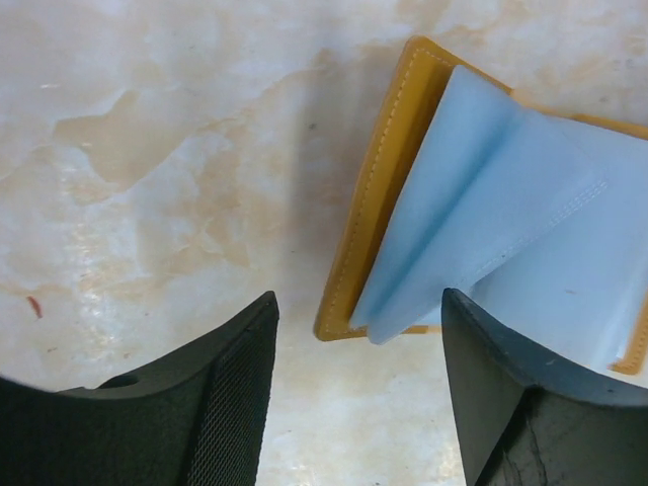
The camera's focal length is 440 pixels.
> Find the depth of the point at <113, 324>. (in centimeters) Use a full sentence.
The range from the camera to the point at <113, 324> is 17.5 cm.
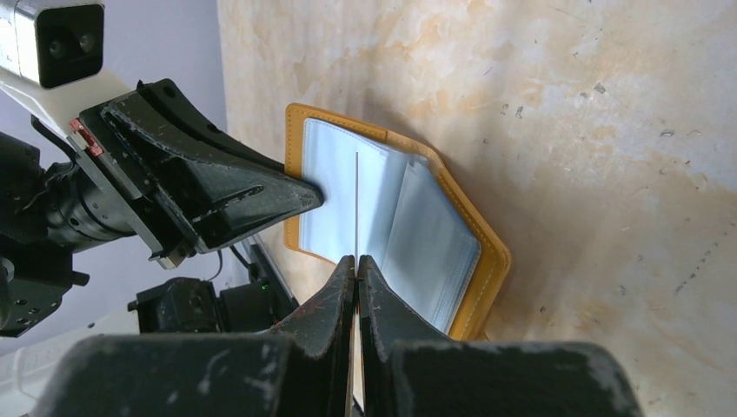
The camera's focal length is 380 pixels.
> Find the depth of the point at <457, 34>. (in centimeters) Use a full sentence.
The range from the camera to the point at <457, 34> is 15.3 cm.
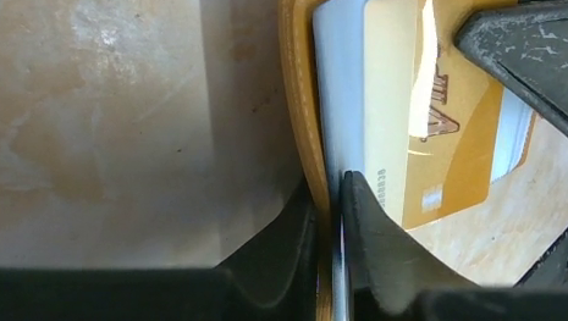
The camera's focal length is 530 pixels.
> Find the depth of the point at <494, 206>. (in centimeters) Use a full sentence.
The range from the camera to the point at <494, 206> is 27.6 cm.
